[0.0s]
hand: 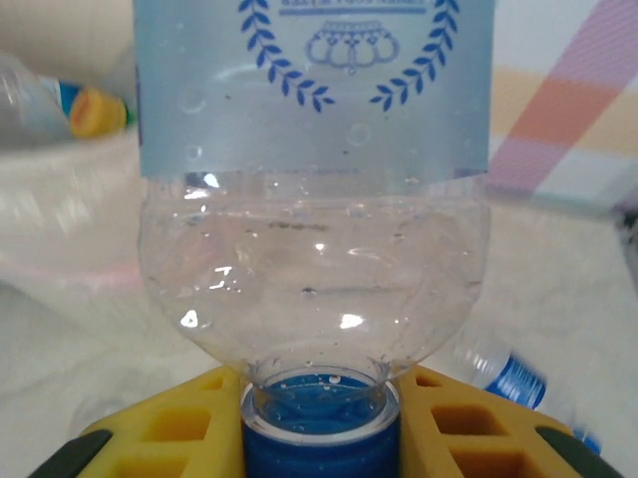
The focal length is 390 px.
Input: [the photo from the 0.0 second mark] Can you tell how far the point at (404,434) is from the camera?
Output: 7 centimeters
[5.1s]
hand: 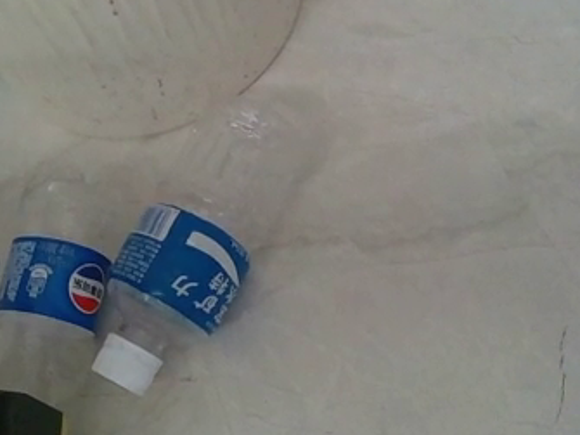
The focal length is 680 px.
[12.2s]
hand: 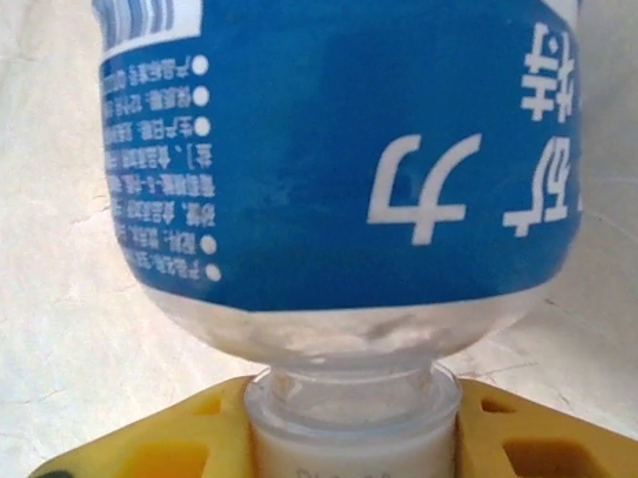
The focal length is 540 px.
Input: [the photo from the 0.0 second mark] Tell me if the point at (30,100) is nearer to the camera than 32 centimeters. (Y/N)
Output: Y
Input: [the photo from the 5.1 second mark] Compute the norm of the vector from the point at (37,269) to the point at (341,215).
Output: 17 centimeters
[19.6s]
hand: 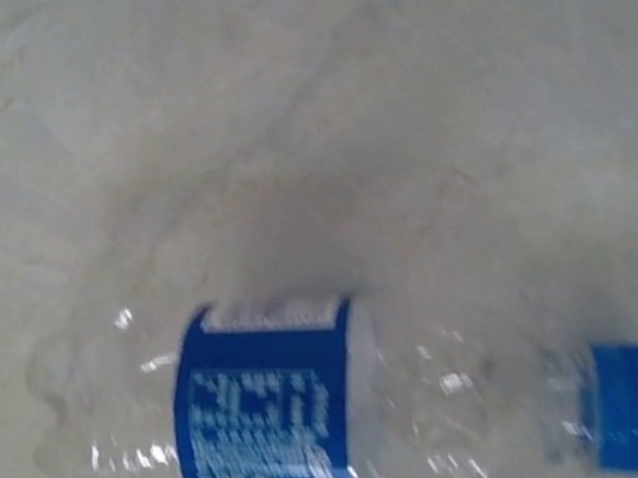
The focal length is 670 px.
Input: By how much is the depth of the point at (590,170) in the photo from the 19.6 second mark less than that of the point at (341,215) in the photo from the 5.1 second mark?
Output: 20 centimeters
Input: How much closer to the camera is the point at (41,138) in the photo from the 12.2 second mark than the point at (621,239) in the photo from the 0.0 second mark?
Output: 34 centimeters
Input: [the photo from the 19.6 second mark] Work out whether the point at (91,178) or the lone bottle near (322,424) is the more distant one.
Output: the point at (91,178)
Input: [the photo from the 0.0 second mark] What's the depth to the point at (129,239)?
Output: 17 centimeters
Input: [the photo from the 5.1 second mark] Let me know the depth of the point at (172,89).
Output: 41 centimeters
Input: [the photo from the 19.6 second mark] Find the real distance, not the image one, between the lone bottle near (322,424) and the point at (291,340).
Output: 2 centimeters
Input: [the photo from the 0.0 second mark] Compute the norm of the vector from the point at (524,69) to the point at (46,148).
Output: 46 centimeters
